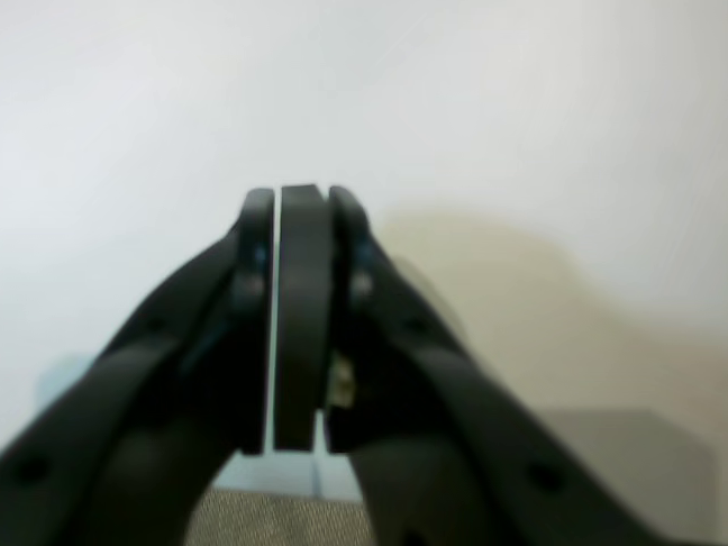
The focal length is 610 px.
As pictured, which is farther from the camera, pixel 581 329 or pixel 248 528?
pixel 248 528

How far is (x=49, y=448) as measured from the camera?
0.200 ft

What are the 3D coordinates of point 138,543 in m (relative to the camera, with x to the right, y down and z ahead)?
(-0.026, 0.032, 0.069)

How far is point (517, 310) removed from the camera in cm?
15.1

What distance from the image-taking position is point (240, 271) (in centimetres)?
9.1

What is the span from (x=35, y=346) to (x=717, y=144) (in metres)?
0.174

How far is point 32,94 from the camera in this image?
14.9 cm

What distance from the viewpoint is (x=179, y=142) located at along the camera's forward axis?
150 millimetres

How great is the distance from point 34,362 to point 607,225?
14.8 centimetres

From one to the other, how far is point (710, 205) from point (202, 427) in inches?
4.95

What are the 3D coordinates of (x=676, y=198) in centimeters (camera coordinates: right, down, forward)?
(7.2, -1.7, 14.9)

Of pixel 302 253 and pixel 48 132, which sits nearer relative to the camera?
pixel 302 253

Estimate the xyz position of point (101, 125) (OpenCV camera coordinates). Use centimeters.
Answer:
(-6.7, -3.8, 14.9)

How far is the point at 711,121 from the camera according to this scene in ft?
0.485

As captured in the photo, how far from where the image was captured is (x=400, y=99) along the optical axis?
14.8cm

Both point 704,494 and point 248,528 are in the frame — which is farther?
point 248,528

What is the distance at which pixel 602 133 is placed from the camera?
14.8cm

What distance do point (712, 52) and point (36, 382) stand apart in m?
0.184

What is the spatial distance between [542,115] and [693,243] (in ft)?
0.151

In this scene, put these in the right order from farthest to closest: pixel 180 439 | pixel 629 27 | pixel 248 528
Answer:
pixel 248 528, pixel 629 27, pixel 180 439

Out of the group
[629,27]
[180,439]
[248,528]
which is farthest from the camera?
[248,528]

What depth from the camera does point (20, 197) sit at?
0.495 ft

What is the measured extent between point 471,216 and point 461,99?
28mm
